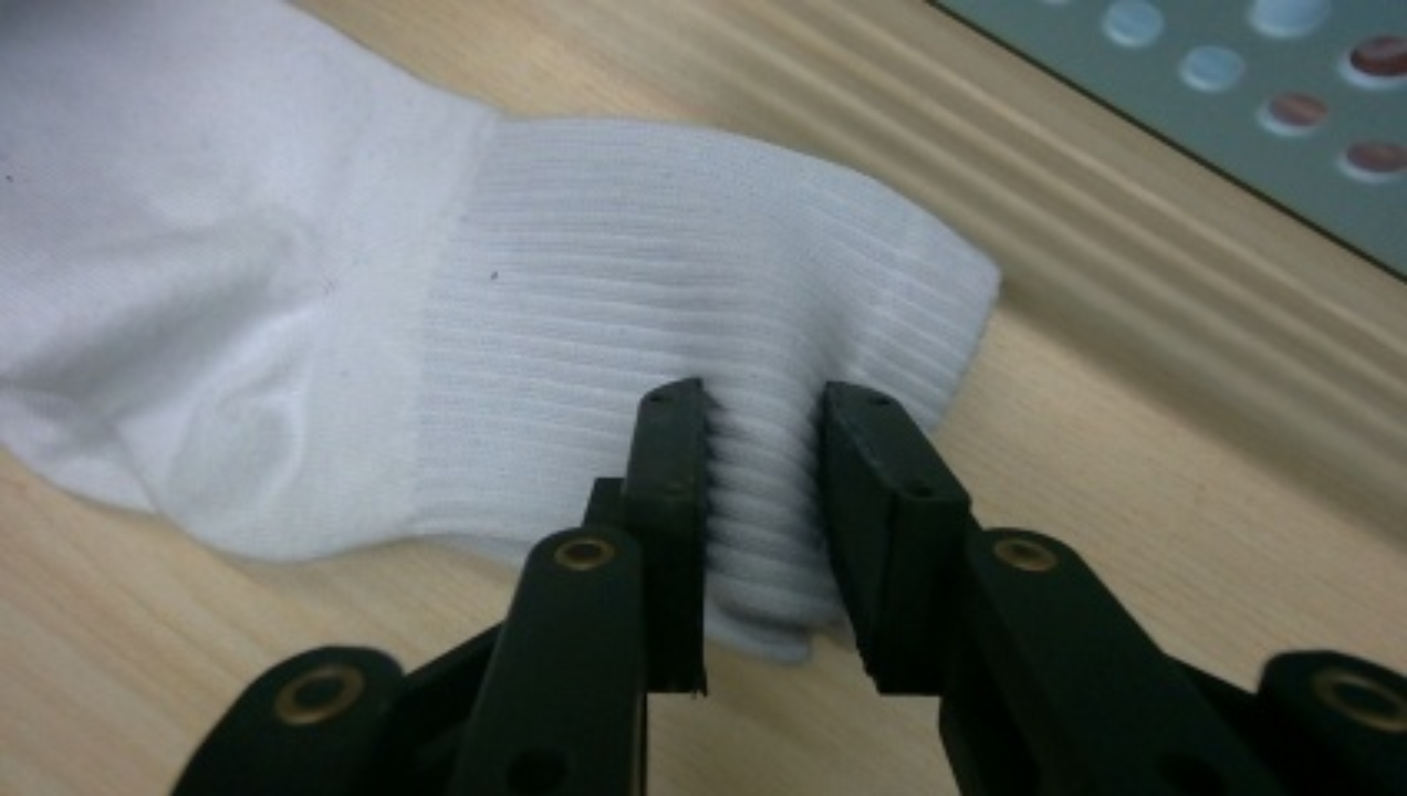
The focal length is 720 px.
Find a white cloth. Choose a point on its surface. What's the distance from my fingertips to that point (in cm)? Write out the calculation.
Where the fingertips would meet: at (759, 439), depth: about 11.2 cm
White cloth: at (360, 286), depth: about 10.9 cm
Forward = object depth - fingertip depth = 10.9 - 11.2 = -0.3 cm
Right of the fingertips: about -6.1 cm
Down from the fingertips: about -2.3 cm
Total distance = sqrt(forward^2 + right^2 + down^2) = sqrt((-0.3)^2 + (-6.1)^2 + (-2.3)^2) = 6.5 cm
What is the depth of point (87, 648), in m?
0.130
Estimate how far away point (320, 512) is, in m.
0.106
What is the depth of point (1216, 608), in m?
0.131
